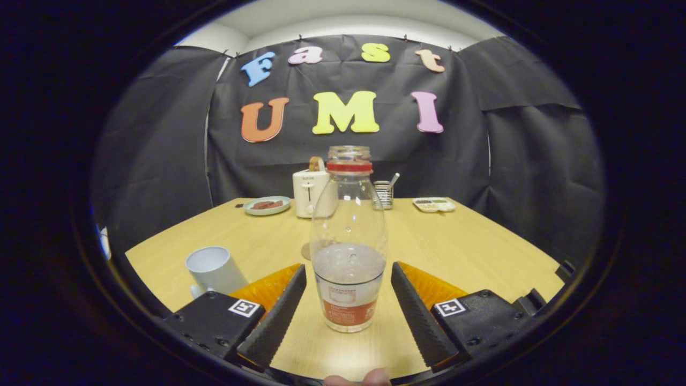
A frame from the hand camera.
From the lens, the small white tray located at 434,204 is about 618 millimetres away.
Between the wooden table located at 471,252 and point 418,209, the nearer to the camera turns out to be the wooden table located at 471,252.
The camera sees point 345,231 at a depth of 123 millimetres.
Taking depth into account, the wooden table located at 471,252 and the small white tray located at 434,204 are 328 millimetres apart.
